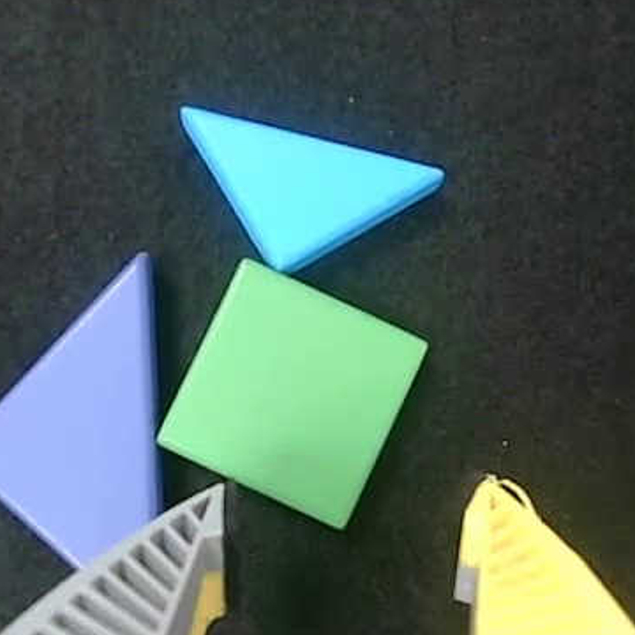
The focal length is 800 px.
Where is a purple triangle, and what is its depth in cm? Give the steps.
Position in the image: (69, 425)
Edges: (44, 351), (158, 458)
Span in the image = sqrt((158 - 44)^2 + (458 - 351)^2) = 156 px
Actual span: about 2.6 cm
Depth = focal length * actual span / span in the image = 800 * 2.6 / 156 = 13.3 cm
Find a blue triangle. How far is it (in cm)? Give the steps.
Position in the image: (311, 184)
Edges: (281, 270), (313, 138)
Span in the image = sqrt((313 - 281)^2 + (270 - 138)^2) = 136 px
Actual span: about 2.3 cm
Depth = focal length * actual span / span in the image = 800 * 2.3 / 136 = 13.5 cm
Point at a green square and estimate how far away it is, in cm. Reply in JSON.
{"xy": [291, 392], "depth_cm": 13.2}
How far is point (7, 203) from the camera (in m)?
0.146
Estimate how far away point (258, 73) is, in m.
0.147
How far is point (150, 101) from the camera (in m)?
0.147
